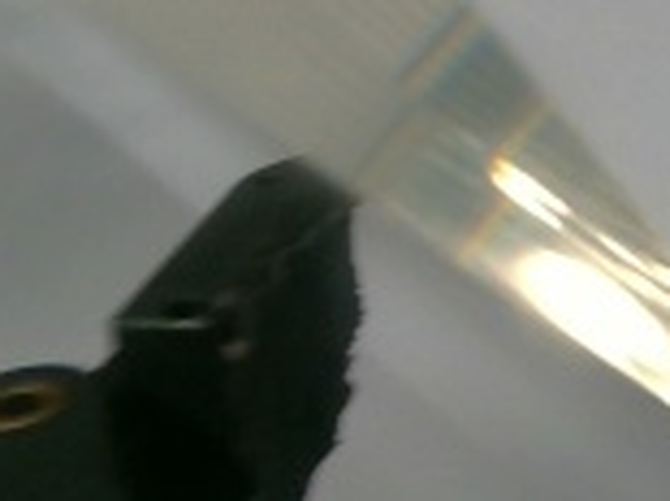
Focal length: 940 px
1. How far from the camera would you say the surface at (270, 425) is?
7.2 centimeters
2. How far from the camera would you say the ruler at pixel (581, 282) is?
22.2 centimeters
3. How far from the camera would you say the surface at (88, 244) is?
26.3 centimeters
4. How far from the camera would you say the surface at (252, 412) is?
7.1 centimeters
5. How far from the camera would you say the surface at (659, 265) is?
22.0 centimeters
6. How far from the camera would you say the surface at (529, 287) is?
22.4 centimeters
